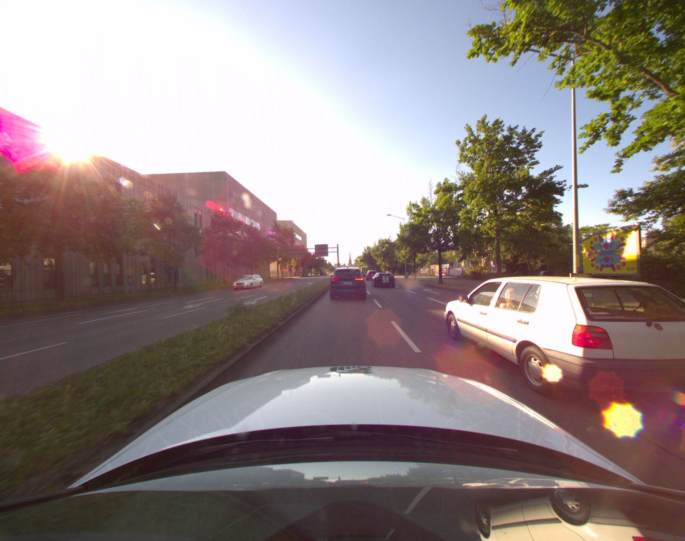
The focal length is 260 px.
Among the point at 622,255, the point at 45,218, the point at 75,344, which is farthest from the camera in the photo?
the point at 622,255

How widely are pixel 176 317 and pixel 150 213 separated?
66.2ft

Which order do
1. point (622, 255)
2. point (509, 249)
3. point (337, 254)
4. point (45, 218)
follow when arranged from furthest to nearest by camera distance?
1. point (337, 254)
2. point (509, 249)
3. point (622, 255)
4. point (45, 218)

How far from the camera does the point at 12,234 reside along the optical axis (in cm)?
1280

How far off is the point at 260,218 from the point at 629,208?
69.7 metres

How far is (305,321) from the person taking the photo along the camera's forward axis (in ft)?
25.8

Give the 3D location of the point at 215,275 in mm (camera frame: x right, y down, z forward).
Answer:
(-23557, 1192, 45914)

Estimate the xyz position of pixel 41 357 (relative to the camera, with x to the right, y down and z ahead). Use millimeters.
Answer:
(-5931, 1687, 4963)

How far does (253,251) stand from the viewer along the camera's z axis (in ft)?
137

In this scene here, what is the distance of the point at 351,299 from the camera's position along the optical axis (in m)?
13.6

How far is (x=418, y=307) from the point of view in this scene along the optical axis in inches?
412

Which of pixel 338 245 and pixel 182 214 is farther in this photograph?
pixel 338 245

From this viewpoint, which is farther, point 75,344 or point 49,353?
point 75,344

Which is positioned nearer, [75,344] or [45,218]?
[75,344]

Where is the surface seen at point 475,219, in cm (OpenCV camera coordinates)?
(825, -314, 1653)

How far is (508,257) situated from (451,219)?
26.0ft

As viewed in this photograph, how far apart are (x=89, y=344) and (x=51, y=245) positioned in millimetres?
18976

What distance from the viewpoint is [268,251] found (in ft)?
146

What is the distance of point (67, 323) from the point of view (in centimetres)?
942

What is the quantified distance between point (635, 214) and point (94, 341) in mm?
22272

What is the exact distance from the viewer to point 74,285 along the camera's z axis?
73.3ft

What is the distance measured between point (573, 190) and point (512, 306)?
31.3 feet

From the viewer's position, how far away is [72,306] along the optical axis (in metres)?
14.8
